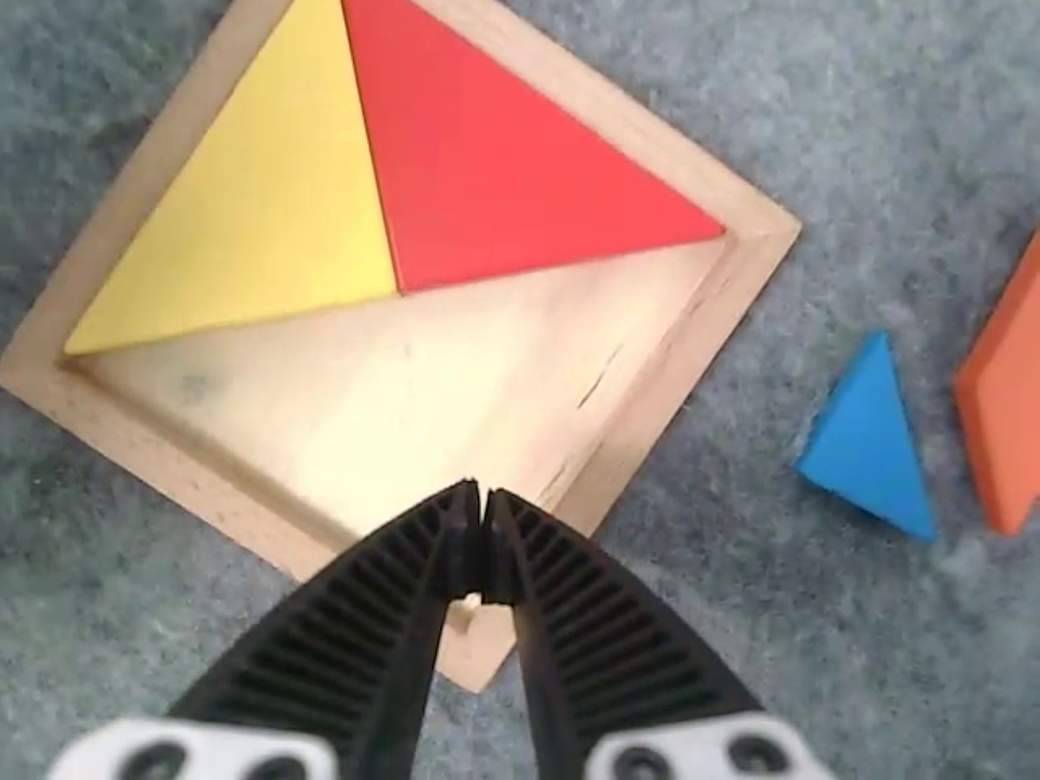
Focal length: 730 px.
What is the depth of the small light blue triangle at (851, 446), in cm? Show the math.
True size ≈ 2.5 cm
Edges: (799, 460), (912, 432)
Size in the image = √((912 − 799)² + (460 − 432)²) = 116 px
Depth = focal length × true size ÷ size in the image = 730 × 2.5 ÷ 116 = 15.7 cm
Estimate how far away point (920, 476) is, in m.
0.158
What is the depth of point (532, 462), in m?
0.161
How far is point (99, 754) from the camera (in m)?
0.069
